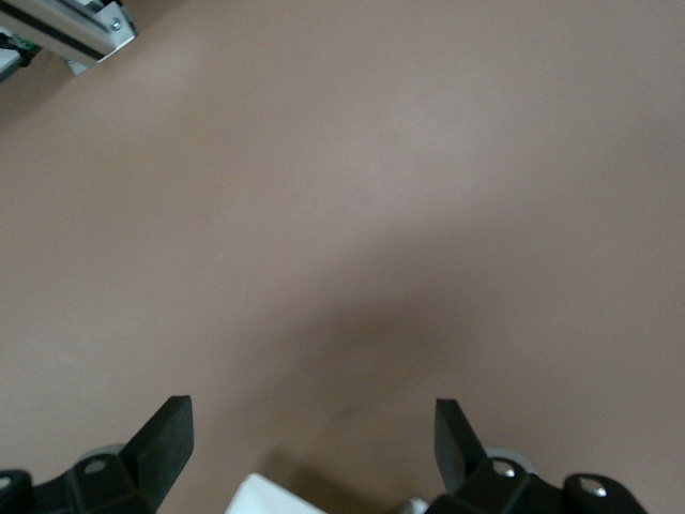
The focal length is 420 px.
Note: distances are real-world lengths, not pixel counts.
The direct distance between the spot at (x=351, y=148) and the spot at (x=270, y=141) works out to 82 millimeters.
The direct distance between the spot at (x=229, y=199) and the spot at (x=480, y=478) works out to 377 millimeters.
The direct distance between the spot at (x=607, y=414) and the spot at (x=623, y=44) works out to 355 millimeters.
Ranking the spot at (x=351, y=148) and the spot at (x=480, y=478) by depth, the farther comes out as the spot at (x=351, y=148).
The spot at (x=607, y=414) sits 413 millimeters from the camera.
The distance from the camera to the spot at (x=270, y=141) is 415 millimeters.
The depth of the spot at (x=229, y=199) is 426 millimeters.
